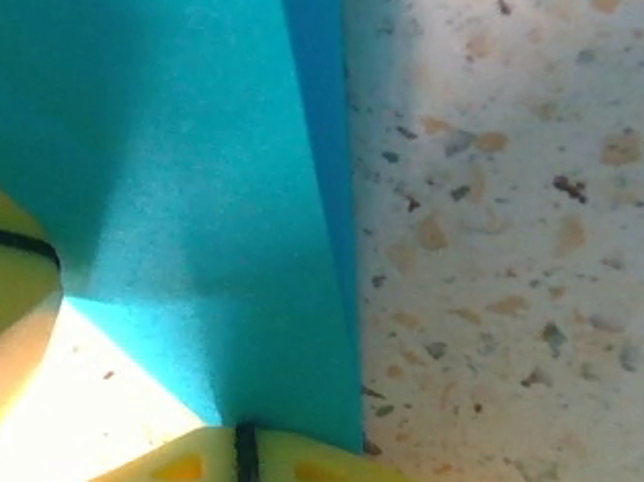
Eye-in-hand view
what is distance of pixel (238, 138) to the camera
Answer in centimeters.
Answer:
I'd say 7.2 cm.
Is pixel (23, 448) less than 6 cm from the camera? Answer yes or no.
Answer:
No
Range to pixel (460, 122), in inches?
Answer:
Maybe 2.7 in.
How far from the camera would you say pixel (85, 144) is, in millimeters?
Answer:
I'd say 79 mm.
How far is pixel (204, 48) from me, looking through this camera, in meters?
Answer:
Somewhere near 0.068 m.
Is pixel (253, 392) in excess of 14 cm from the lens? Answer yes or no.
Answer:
No
